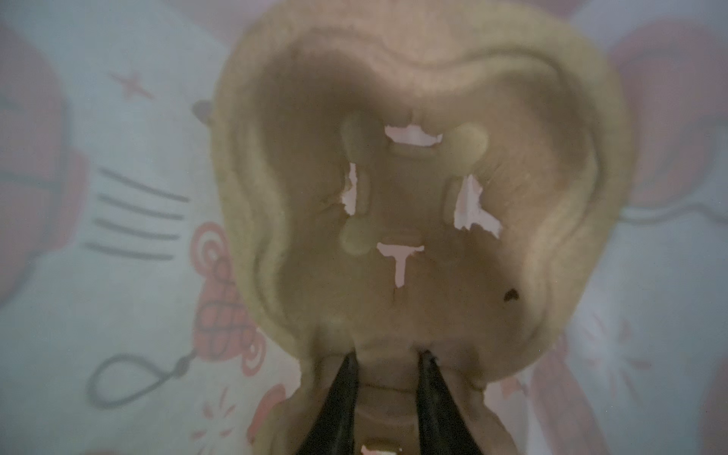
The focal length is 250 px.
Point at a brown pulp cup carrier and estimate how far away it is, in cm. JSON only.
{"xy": [481, 71], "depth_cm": 5.8}
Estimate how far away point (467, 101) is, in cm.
6.6
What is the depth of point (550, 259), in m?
0.077
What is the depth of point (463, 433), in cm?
5.9
